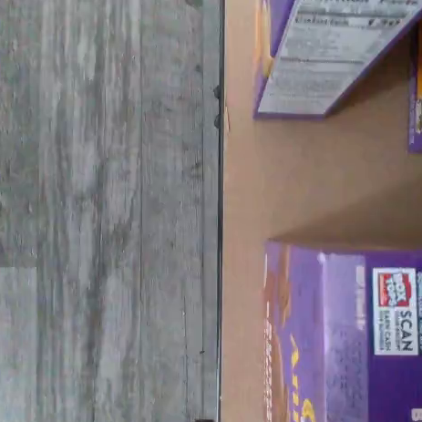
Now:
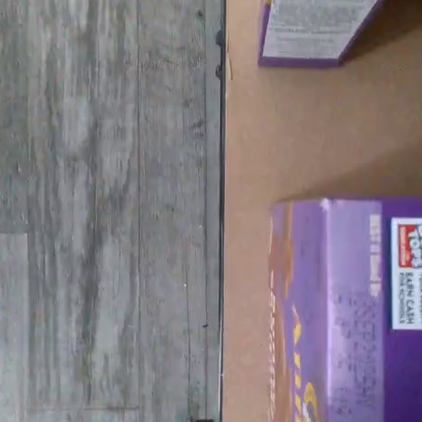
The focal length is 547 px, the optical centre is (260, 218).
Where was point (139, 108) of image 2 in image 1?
[142, 152]
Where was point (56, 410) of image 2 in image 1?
out of view
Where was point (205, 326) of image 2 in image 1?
[202, 352]
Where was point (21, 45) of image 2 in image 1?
[34, 94]
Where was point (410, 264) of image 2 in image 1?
[387, 304]
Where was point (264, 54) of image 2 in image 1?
[259, 110]
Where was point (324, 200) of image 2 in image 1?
[321, 255]
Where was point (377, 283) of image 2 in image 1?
[362, 319]
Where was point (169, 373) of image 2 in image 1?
[168, 397]
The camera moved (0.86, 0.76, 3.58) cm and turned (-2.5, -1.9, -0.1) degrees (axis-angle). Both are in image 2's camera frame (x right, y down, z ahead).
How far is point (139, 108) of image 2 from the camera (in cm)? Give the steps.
In image 1: (142, 152)
Lens distortion: small
Corrected for the turn = (142, 152) rotated by (2.5, 1.9, 0.1) degrees = (160, 128)
Disparity in x = 160 - 139 = 21 px
Pixels from centre = 160 - 260 = -100 px
Depth = (focal length * move right - pixels from centre * move ahead) / disparity = (547 * 0.86 - (-100) * 3.58) / 21 = (470.42 - (-358)) / 21 = 828.42 / 21 = 39.4 cm
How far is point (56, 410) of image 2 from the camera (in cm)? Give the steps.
In image 1: out of view, so can't triangulate
Estimated depth: about 38.8 cm
